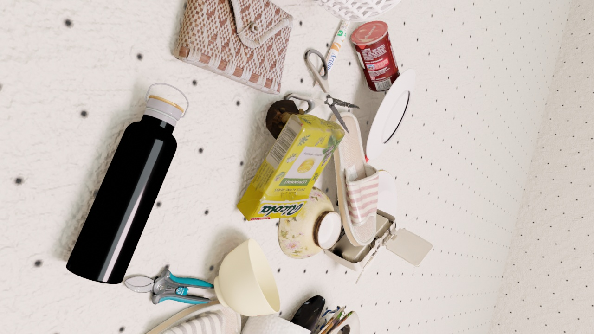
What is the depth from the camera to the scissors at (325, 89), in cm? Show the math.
Opposite edges: (308, 49), (349, 132)
Real size parallel to the image plane ≈ 16.1 cm
Apparent size = √((349 − 308)² + (132 − 49)²) = 93 px
Focal length ≈ 430 px
Depth = focal length × real size ÷ apparent size = 430 × 16.1 ÷ 93 = 74.4 cm
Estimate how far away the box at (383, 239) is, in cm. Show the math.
Opposite edges: (406, 229), (355, 283)
Real size parallel to the image plane ≈ 15.2 cm
Apparent size = √((406 − 355)² + (283 − 229)²) = 74 px
Depth = focal length × real size ÷ apparent size = 430 × 15.2 ÷ 74 = 88.3 cm
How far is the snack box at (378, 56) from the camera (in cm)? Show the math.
Opposite edges: (366, 22), (383, 91)
Real size parallel to the image plane ≈ 14.0 cm
Apparent size = √((383 − 366)² + (91 − 22)²) = 71 px
Depth = focal length × real size ÷ apparent size = 430 × 14.0 ÷ 71 = 84.8 cm
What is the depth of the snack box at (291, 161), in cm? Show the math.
Opposite edges: (311, 114), (249, 220)
Real size parallel to the image plane ≈ 19.3 cm
Apparent size = √((311 − 249)² + (220 − 114)²) = 123 px
Depth = focal length × real size ÷ apparent size = 430 × 19.3 ÷ 123 = 67.5 cm
